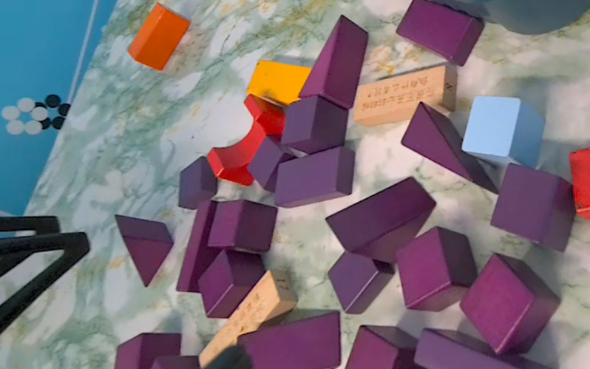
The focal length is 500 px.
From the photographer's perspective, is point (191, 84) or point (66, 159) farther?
point (66, 159)

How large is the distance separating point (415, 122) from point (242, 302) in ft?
0.541

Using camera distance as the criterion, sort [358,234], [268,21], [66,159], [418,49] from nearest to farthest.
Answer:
1. [358,234]
2. [418,49]
3. [268,21]
4. [66,159]

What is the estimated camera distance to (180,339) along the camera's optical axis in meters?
0.430

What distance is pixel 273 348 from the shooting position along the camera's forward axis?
0.333 m

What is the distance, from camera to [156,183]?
0.526 meters

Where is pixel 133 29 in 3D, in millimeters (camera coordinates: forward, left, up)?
(696, 187, 183)

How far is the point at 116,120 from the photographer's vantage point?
24.90 inches

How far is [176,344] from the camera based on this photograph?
1.394ft

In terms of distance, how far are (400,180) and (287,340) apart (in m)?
0.109

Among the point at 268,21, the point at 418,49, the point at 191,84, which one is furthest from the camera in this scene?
the point at 191,84

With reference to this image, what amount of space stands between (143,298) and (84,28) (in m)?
0.484

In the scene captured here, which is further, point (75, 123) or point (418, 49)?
point (75, 123)

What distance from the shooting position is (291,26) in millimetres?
441

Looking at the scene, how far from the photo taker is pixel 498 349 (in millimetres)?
214

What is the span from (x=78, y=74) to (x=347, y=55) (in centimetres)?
57.1

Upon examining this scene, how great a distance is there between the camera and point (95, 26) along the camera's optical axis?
832mm

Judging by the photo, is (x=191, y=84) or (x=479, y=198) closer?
(x=479, y=198)

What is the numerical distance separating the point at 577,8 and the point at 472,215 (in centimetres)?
12.2

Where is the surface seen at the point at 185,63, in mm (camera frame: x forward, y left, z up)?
(560, 103, 118)

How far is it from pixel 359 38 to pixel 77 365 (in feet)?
1.156

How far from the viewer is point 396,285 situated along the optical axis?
29.7 centimetres

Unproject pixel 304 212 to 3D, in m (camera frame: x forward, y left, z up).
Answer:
(0.369, -0.010, -0.017)
